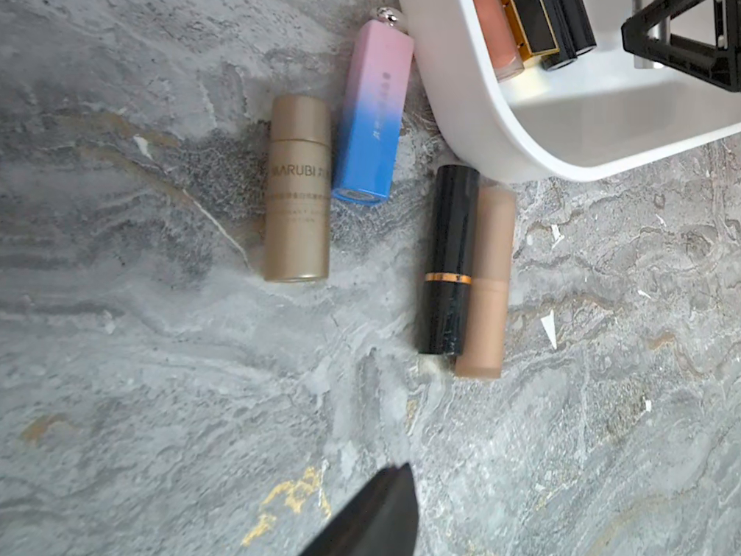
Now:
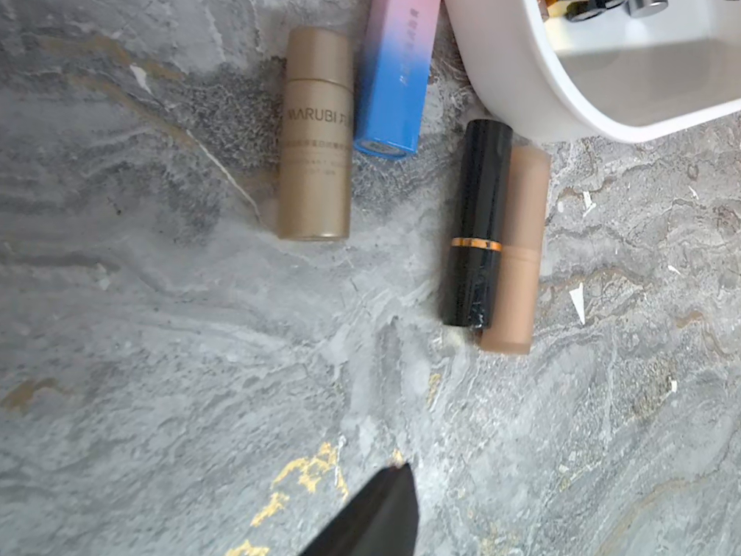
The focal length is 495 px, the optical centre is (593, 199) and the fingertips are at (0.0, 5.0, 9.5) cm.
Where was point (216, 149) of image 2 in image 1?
[208, 204]
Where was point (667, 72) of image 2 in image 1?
[632, 114]
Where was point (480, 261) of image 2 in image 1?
[450, 294]
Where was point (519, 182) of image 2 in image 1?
[487, 220]
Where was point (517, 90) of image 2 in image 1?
[482, 139]
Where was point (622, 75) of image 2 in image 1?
[588, 117]
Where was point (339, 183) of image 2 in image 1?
[319, 229]
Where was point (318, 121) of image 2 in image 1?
[299, 176]
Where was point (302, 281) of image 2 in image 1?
[286, 319]
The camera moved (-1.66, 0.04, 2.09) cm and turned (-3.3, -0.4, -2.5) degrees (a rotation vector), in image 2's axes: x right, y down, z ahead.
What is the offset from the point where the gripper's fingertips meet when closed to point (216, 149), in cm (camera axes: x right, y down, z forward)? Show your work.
Match in image 1: (208, 204)
Lens distortion: small, but non-square pixels can throw off triangulation
Depth by eye ≈ 15.0 cm
Right of the camera = (x - centre x) * depth / focal length = (216 - 593) * 15.0 / 495 = -11.4 cm
Down from the camera = (y - centre y) * depth / focal length = (149 - 199) * 15.0 / 495 = -1.5 cm
Offset = (right, down, depth) - fingertips = (-11.4, -1.5, 15.0) - (0.0, 5.0, 9.5) = (-11.4, -6.5, 5.5) cm
Between the fingers? no
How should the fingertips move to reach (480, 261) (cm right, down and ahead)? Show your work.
Match in image 1: (450, 294)
Lens distortion: small
With the camera's turn undone = (450, 294) rotated by (3.3, 0.4, 2.5) degrees = (452, 258)
Shift in x = 452 - 480 = -28 px
Pixels from centre = 452 - 593 = -141 px
Depth = (focal length * move right - pixels from centre * move ahead) / shift = (495 * (-1.66) - (-141) * 2.09) / (-28) = (-821.7 - (-294.69)) / (-28) = -527.01 / (-28) = 18.8 cm
Right of the camera ≈ -4.3 cm
Down from the camera ≈ 2.2 cm
Offset = (right, down, depth) - fingertips = (-4.3, 2.2, 18.8) - (0.0, 5.0, 9.5) = (-4.3, -2.8, 9.3) cm
Between the fingers? no
